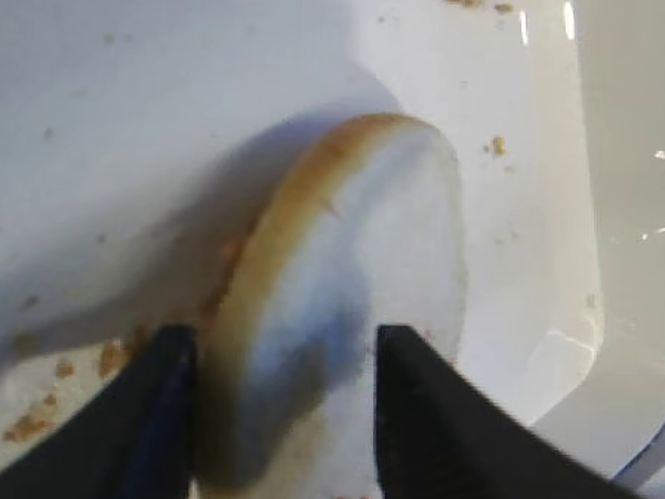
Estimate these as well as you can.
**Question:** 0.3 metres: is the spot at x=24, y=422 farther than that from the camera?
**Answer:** No

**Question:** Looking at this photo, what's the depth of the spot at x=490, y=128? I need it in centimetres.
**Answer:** 18.2 centimetres

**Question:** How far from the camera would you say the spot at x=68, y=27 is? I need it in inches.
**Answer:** 4.6 inches

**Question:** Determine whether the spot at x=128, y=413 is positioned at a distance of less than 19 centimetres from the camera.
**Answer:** Yes

